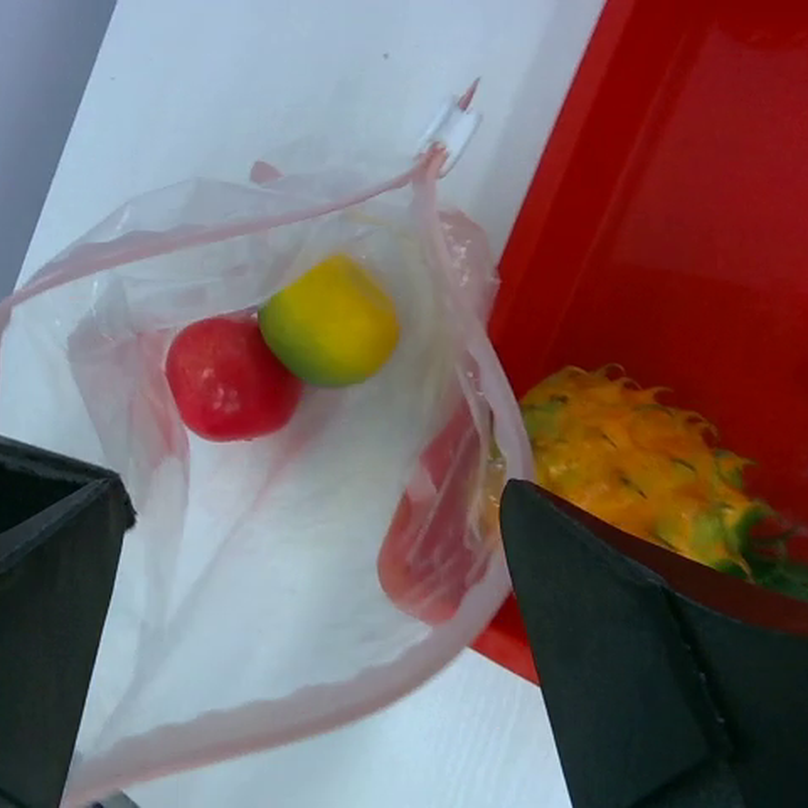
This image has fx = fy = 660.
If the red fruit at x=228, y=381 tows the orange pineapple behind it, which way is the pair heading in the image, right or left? left
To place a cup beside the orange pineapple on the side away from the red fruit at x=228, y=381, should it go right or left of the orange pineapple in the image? right
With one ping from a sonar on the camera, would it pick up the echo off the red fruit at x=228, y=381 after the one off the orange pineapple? yes
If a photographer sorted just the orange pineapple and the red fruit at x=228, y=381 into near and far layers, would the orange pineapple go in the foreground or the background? the foreground
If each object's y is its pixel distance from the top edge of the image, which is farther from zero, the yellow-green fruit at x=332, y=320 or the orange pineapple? the orange pineapple
